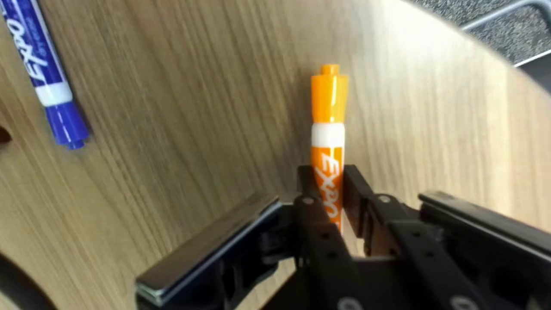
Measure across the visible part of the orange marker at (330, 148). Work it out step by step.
Physical size ≈ 1.7 cm
Edges: (311, 148), (343, 148)
Size in the image = 343 - 311 = 32 px
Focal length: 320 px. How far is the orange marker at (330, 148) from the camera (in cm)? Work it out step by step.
Distance = focal length · physical size / size in the image = 320 · 1.7 / 32 = 17.0 cm
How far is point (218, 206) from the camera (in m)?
0.222
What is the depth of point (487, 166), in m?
0.202
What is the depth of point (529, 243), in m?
0.100
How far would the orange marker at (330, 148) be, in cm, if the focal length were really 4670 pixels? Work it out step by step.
Distance = focal length · physical size / size in the image = 4670 · 1.7 / 32 = 248.1 cm
